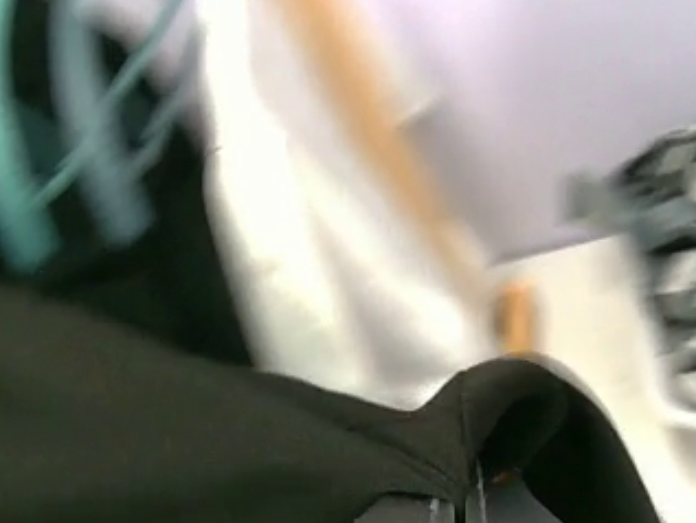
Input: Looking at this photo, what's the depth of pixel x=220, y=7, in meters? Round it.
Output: around 0.36 m
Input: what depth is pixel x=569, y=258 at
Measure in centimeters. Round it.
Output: around 88 cm
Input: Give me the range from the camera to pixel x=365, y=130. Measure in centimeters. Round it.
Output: around 54 cm
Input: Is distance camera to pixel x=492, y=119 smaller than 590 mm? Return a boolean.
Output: false
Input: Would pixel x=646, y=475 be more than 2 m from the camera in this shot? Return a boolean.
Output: false
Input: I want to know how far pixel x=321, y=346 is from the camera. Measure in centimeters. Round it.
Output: around 34 cm
